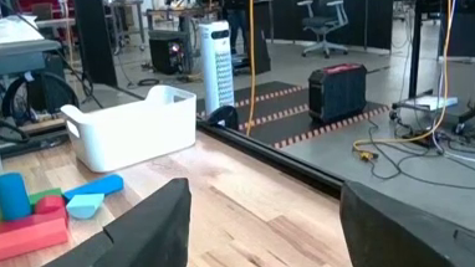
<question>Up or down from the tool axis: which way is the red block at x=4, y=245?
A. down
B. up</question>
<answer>A</answer>
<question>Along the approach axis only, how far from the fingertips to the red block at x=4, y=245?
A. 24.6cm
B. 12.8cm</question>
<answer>A</answer>
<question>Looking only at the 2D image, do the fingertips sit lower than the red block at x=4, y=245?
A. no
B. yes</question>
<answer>A</answer>
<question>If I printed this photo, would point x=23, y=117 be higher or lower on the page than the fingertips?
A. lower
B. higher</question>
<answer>B</answer>
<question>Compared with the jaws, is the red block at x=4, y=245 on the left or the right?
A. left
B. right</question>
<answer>A</answer>
